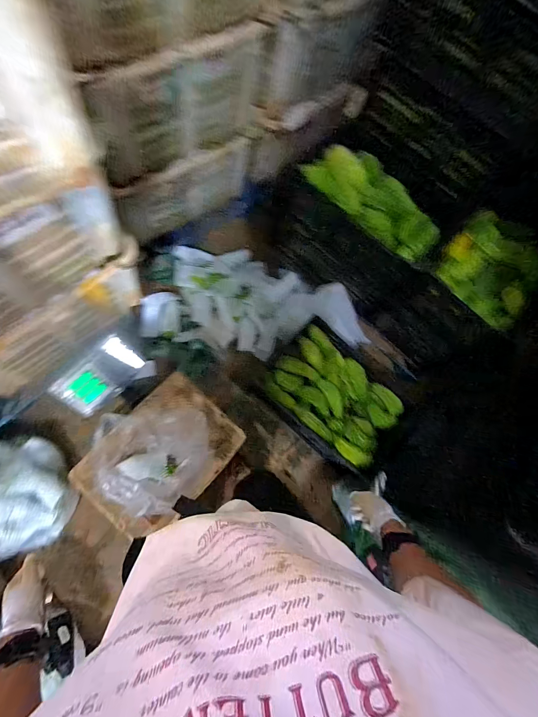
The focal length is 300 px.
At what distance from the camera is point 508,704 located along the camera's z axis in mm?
176

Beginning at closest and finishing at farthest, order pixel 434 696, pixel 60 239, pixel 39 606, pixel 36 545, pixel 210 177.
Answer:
pixel 434 696, pixel 39 606, pixel 60 239, pixel 36 545, pixel 210 177

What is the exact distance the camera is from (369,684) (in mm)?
183

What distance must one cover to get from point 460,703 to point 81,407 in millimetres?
1014

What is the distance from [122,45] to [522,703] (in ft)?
3.855

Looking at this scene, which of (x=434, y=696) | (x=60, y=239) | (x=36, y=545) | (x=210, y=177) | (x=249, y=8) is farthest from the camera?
(x=210, y=177)

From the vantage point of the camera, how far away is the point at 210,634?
0.226m

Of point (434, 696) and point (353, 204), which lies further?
point (353, 204)

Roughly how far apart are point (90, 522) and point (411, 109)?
195.1cm

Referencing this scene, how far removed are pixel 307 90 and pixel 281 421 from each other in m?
1.338

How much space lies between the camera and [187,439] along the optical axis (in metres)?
1.167

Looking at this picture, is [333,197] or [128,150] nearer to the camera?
[128,150]

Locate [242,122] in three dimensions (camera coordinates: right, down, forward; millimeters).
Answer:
(-104, -909, 1122)

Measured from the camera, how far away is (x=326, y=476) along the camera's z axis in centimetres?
129.8

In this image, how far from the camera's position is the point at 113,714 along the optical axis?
7.76 inches

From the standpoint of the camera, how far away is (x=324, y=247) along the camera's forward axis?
1.275 metres

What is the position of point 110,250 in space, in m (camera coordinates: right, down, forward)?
(-0.469, -0.321, 0.867)

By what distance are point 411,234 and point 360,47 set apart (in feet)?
2.244

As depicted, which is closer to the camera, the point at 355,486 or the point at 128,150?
the point at 128,150

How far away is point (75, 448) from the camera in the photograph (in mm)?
1176

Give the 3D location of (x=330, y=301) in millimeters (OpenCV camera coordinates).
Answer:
(274, -260, 1350)

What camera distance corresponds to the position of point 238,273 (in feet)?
4.966

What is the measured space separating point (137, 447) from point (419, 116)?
5.179 ft
